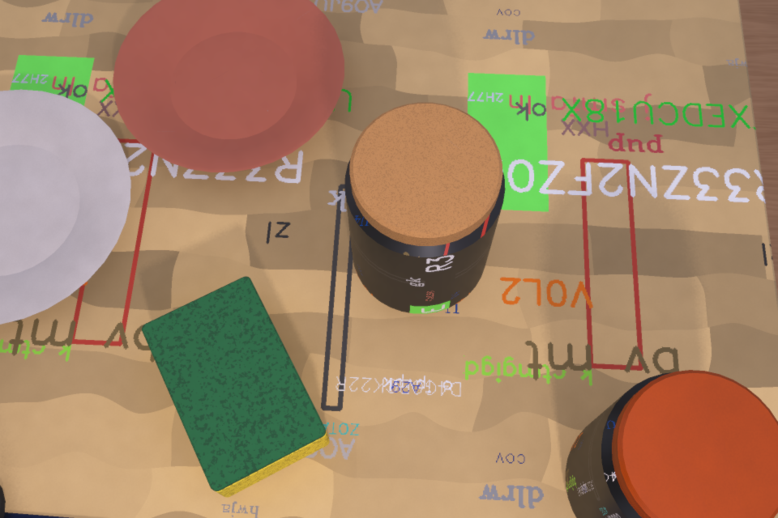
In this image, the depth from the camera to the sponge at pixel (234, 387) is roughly 48.9 cm.
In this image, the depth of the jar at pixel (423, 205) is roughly 43.9 cm.
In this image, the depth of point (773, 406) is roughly 52.3 cm.
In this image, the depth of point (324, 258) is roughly 56.1 cm.
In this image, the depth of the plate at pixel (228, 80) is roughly 60.8 cm.
